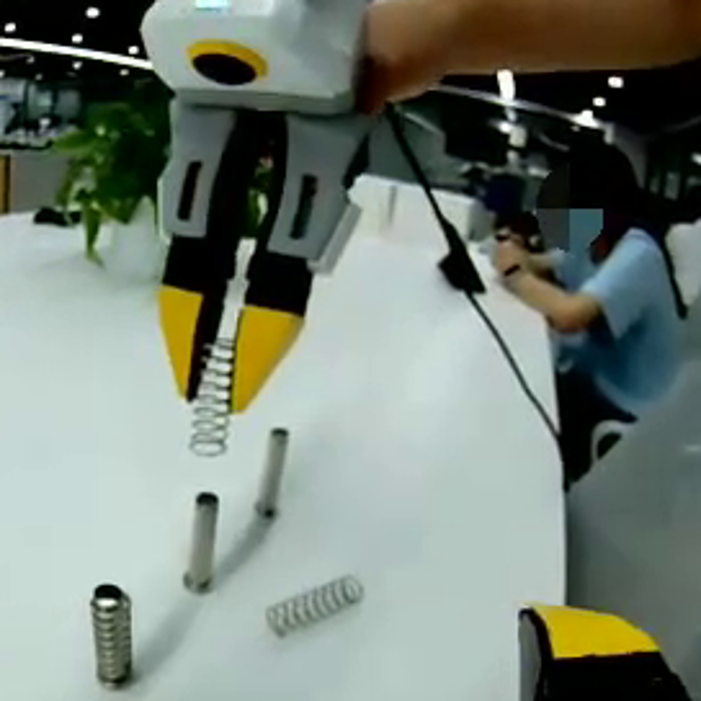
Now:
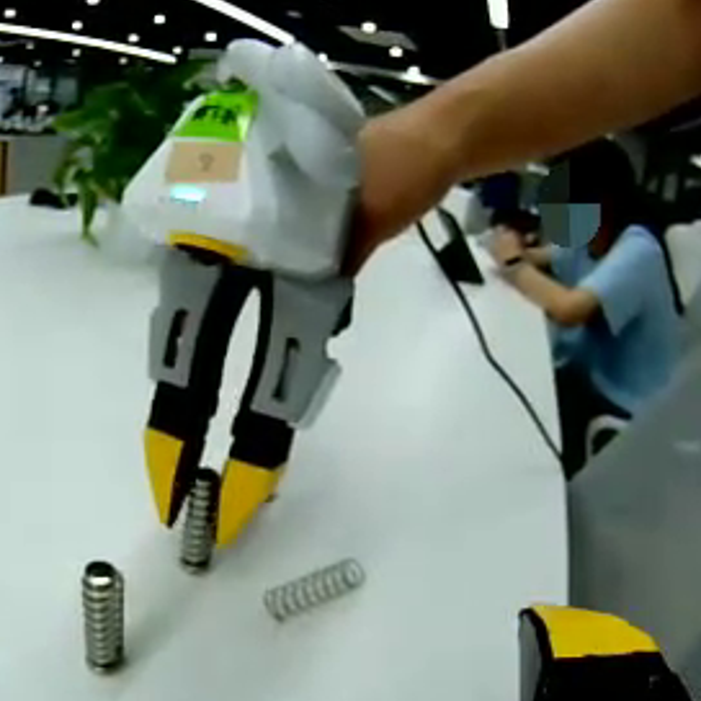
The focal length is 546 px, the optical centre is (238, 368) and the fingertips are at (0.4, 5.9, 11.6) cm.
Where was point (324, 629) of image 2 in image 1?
[325, 644]
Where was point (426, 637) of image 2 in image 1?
[425, 649]
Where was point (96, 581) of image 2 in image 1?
[104, 602]
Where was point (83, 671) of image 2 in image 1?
[93, 686]
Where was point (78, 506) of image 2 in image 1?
[86, 528]
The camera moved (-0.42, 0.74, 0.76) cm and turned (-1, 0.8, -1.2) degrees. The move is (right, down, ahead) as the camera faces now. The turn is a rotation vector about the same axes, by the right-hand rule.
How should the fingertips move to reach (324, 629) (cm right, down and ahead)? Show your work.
Match in image 1: (325, 644)
Lens distortion: too large to triangulate
Depth ~ 23.9 cm
Right of the camera ~ 4.1 cm
Down from the camera ~ 12.6 cm
From the fingertips = (right, down, depth) - fingertips = (4.1, 12.6, 23.9) - (0.4, 5.9, 11.6) = (3.7, 6.7, 12.3) cm
Would the fingertips close on that exact spot? no
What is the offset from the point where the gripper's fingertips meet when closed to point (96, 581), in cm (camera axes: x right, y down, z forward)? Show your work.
Match in image 1: (104, 602)
Lens distortion: too large to triangulate
Depth ~ 17.9 cm
Right of the camera ~ -5.0 cm
Down from the camera ~ 7.6 cm
From the fingertips = (right, down, depth) - fingertips = (-5.0, 7.6, 17.9) - (0.4, 5.9, 11.6) = (-5.4, 1.7, 6.3) cm
Would the fingertips close on that exact spot? no
